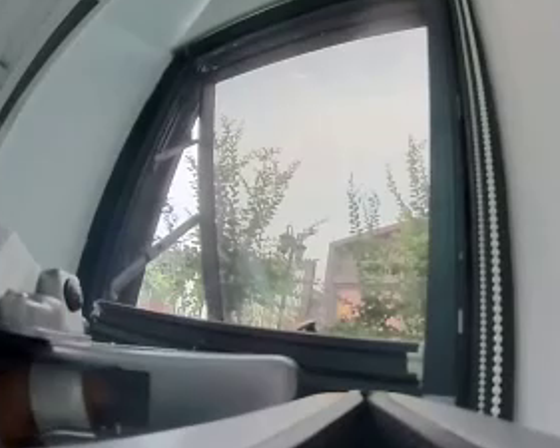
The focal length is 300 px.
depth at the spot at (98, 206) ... 0.666 m
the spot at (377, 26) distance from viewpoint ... 0.593 m
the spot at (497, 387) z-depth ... 0.171 m
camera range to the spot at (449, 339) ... 0.235 m
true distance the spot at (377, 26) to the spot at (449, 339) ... 0.667 m
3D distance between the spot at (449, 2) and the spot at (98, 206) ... 0.798 m
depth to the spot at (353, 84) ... 0.618 m
